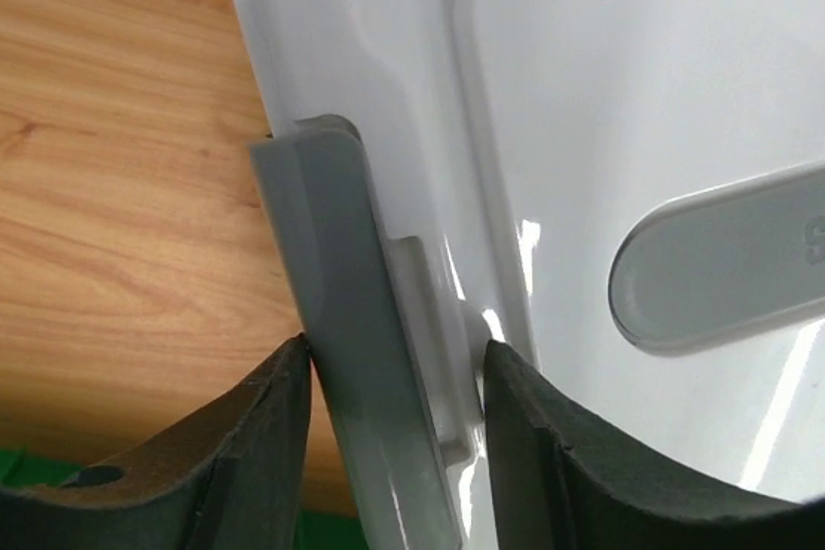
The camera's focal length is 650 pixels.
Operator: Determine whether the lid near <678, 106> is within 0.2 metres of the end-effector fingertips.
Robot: yes
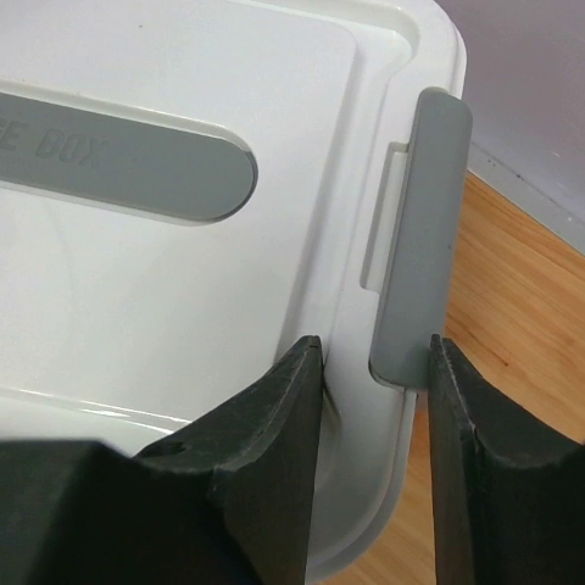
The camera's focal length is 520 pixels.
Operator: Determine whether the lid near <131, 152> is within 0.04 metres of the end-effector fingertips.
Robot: no
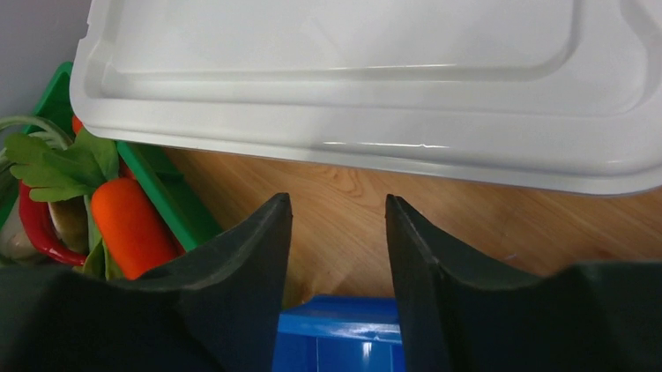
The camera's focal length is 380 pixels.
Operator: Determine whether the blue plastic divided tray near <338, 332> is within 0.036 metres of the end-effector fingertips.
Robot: no
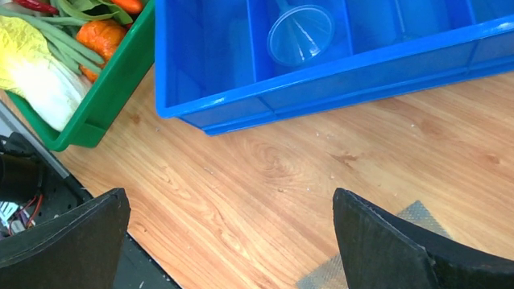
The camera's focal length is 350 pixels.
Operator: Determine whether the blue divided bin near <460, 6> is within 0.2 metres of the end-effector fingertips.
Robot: no
